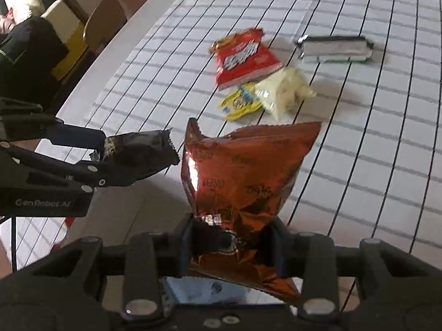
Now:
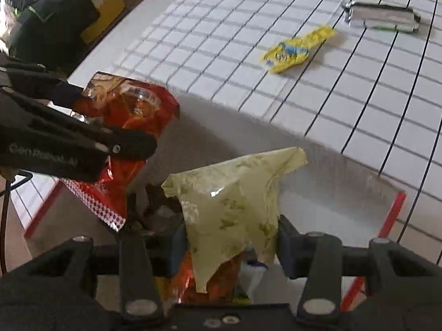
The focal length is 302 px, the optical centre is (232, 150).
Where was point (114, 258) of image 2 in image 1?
on the gripper
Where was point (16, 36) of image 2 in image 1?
out of view
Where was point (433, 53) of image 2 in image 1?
[387, 81]
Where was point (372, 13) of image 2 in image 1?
[324, 47]
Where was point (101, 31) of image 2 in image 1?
[71, 66]
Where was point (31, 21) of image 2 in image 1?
[2, 64]
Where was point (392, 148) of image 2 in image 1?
[348, 187]
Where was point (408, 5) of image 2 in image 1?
[361, 31]
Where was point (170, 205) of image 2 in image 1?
hidden
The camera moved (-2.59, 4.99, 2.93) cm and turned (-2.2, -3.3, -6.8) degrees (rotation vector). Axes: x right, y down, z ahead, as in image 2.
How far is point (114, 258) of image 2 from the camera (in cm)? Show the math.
Match in image 1: it moves with the camera, so can't triangulate
Depth by eye ≈ 8.4 cm
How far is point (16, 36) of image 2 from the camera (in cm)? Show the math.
Match in image 1: out of view, so can't triangulate
Depth by eye ≈ 140.0 cm
